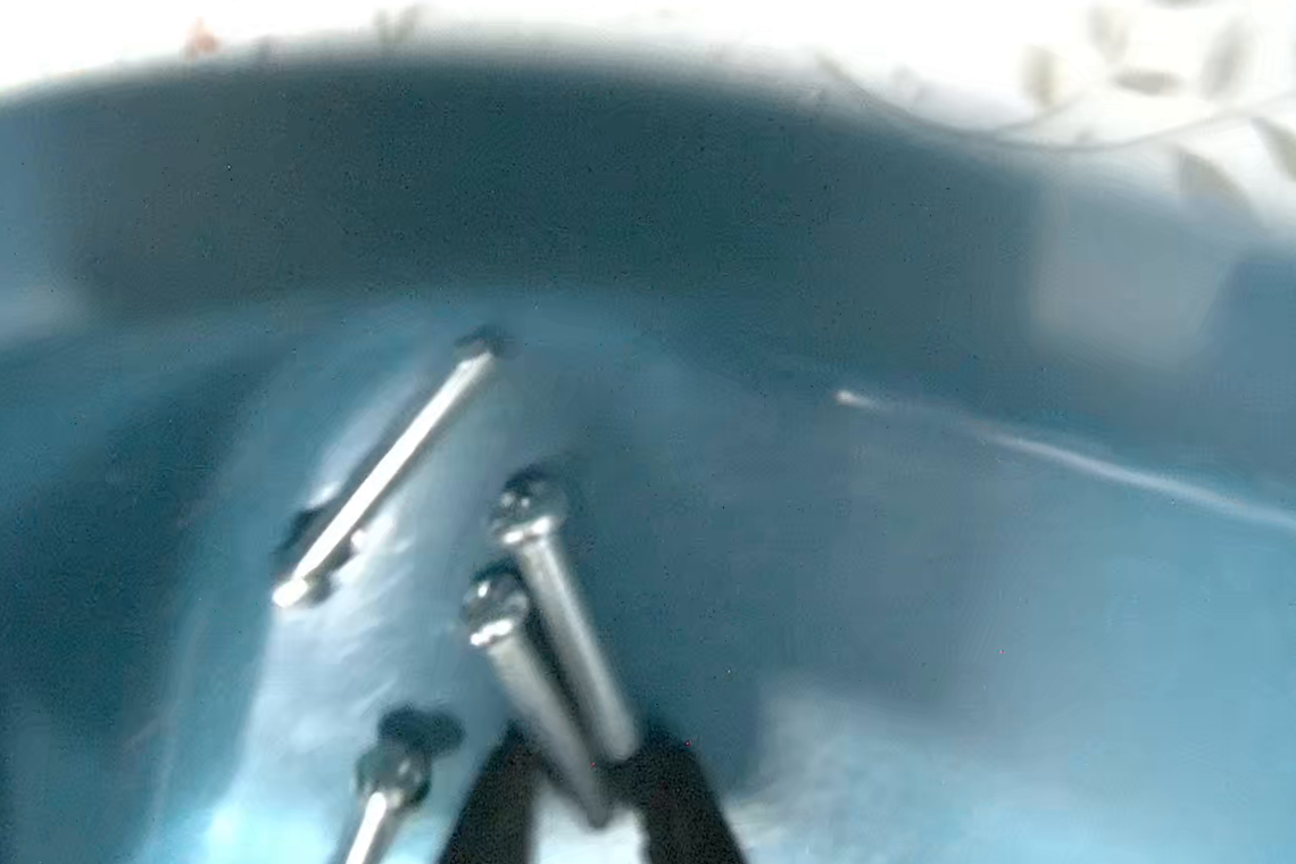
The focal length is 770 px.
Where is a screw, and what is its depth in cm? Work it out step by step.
Location: (530, 507)
Endpoints: (513, 481), (638, 746)
Span in pixels = √((638 − 513)² + (746 − 481)²) = 293 px
Real span ≈ 3.5 cm
Depth = focal length × real span / span in pixels = 770 × 3.5 / 293 = 9.2 cm
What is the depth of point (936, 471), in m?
0.089
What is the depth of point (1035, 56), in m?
0.081
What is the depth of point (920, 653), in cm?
9.4
